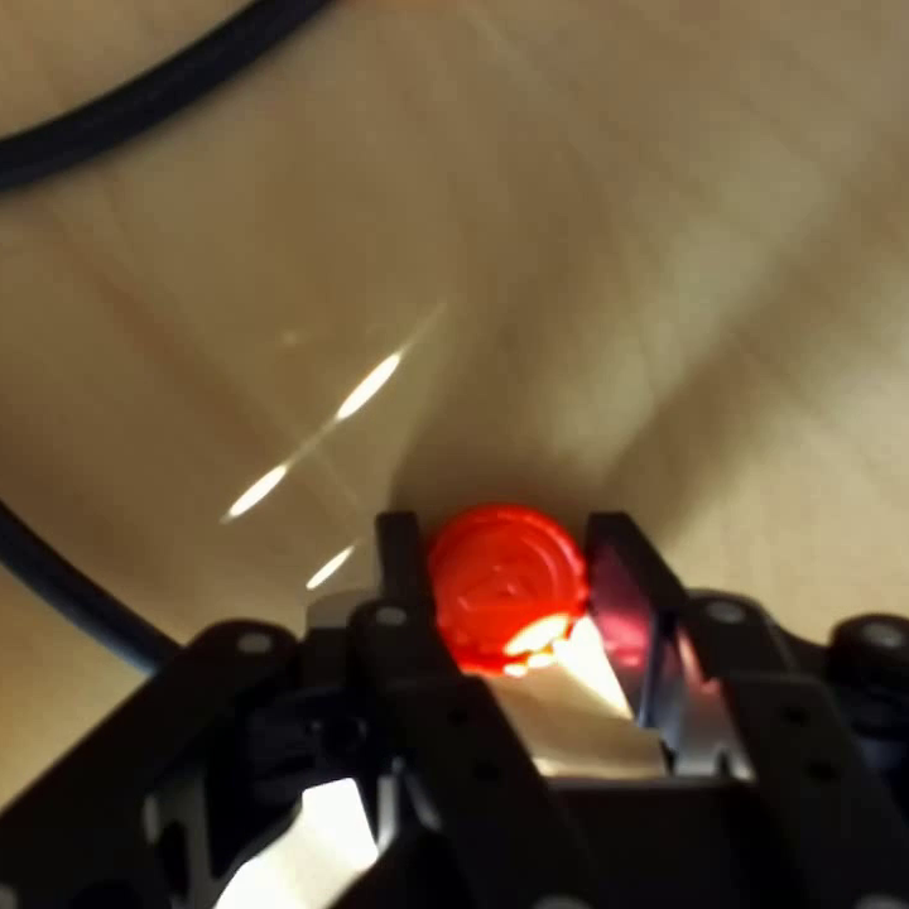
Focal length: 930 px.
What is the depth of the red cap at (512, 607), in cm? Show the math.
True size ≈ 2.9 cm
Edges: (496, 506), (522, 670)
Apparent size = √((522 − 496)² + (670 − 506)²) = 166 px
Depth = focal length × true size / apparent size = 930 × 2.9 / 166 = 16.2 cm
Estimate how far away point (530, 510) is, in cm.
16.4
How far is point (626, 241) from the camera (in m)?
0.159
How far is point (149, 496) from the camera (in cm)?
16.6
